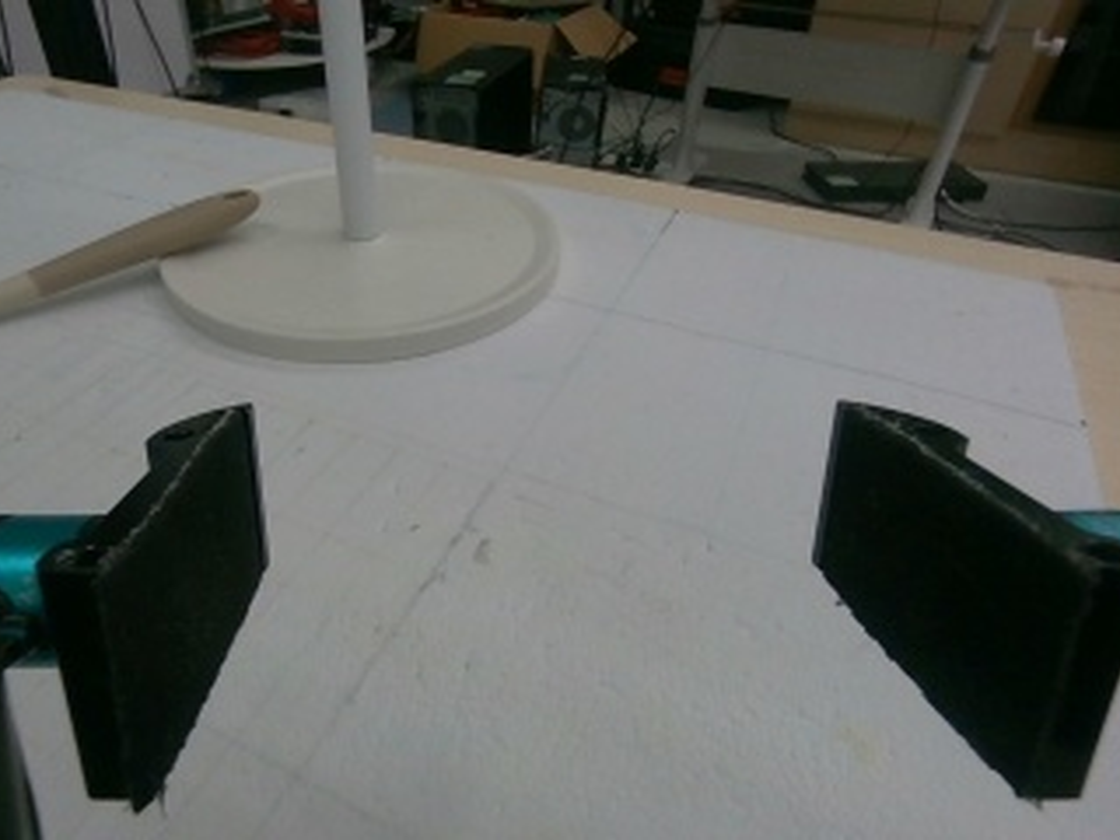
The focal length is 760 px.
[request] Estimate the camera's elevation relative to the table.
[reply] The camera is at 18.9 cm.
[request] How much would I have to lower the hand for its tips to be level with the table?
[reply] The tips are 11.4 cm up.
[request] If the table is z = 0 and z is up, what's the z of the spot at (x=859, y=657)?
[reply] Its height is 0.0 cm.
